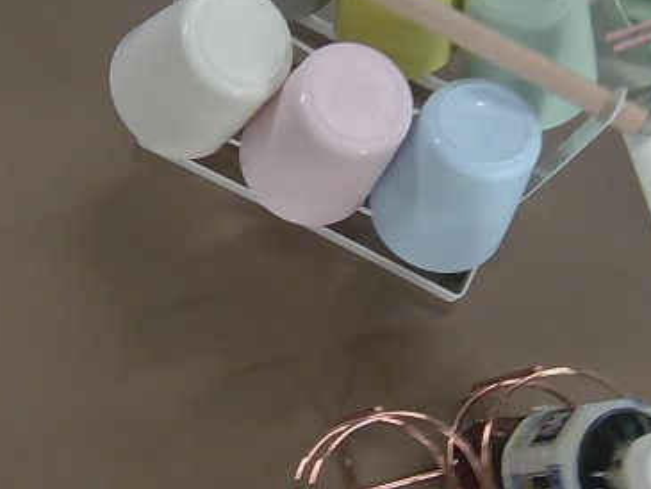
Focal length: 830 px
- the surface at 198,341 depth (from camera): 501 mm.
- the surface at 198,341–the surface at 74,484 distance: 109 mm.
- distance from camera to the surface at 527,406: 520 mm.
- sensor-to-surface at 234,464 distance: 485 mm.
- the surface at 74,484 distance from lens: 469 mm.
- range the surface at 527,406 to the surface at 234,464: 186 mm.
